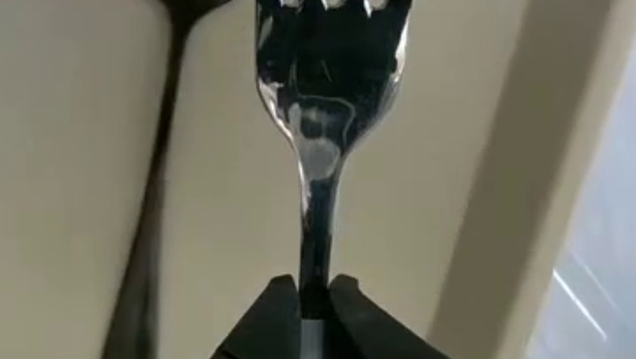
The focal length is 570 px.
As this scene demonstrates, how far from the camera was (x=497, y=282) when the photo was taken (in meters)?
0.195

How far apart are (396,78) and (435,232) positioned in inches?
4.39

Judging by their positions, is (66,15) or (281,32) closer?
(281,32)

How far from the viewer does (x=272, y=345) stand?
75mm

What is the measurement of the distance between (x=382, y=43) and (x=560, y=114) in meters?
0.104

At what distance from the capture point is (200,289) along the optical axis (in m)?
0.195

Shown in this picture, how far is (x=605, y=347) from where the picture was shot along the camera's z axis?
0.227 meters

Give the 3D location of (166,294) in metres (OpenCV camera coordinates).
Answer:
(-0.052, 0.040, 0.193)

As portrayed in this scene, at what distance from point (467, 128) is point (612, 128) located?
2.00 inches

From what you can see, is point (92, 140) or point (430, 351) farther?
point (92, 140)

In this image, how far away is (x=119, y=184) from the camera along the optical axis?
18.1 centimetres

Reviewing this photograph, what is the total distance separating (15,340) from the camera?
0.619 ft

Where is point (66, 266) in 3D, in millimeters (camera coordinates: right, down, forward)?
(-85, 29, 185)

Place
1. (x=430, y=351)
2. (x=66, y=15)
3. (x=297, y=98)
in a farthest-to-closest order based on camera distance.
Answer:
(x=66, y=15) → (x=297, y=98) → (x=430, y=351)

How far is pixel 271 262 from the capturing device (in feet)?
0.644

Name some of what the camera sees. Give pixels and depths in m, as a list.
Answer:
- dark spoon (156, 163): 0.181 m
- fork (324, 22): 0.100 m

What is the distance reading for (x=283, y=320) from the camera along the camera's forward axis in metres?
0.083

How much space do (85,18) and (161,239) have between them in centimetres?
7.3
